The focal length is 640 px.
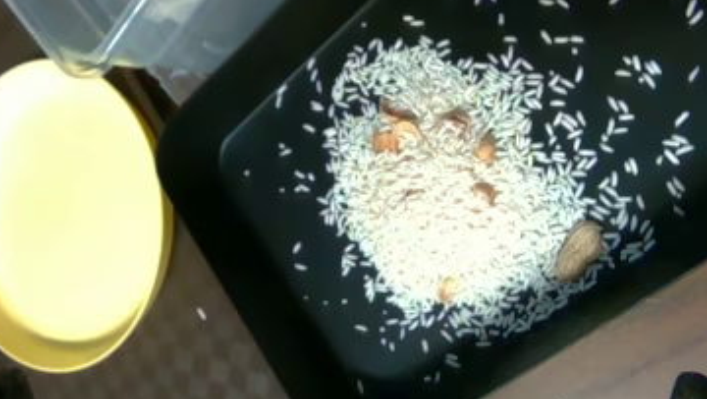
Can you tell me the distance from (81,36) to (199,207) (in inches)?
3.95

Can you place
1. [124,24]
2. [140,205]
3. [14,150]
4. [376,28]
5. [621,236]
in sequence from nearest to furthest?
[124,24]
[621,236]
[376,28]
[140,205]
[14,150]

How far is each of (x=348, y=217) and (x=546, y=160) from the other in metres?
0.098

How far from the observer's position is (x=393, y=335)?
310 mm

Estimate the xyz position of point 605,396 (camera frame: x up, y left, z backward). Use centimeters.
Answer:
(-8.4, -10.7, -27.3)

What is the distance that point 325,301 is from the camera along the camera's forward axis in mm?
325

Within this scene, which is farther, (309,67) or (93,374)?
(93,374)

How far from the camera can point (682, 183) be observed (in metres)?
0.256

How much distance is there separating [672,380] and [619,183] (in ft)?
0.272

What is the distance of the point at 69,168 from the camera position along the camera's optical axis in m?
0.391

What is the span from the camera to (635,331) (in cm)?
26.7

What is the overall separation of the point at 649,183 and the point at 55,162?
0.336 m

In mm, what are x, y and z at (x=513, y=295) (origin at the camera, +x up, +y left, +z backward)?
(-43, -71, -285)

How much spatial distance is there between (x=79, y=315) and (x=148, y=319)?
0.054 metres

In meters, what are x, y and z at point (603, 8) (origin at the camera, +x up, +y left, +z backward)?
(0.079, -0.104, -0.266)

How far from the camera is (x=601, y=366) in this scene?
27.3 centimetres

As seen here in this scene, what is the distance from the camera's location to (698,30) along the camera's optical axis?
0.826ft

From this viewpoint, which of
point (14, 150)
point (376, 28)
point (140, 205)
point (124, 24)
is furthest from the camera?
point (14, 150)

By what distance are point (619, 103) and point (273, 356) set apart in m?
0.190

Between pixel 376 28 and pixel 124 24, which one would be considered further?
pixel 376 28

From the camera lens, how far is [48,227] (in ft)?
1.317

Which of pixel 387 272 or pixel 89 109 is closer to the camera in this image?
pixel 387 272

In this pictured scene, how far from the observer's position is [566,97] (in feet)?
0.895
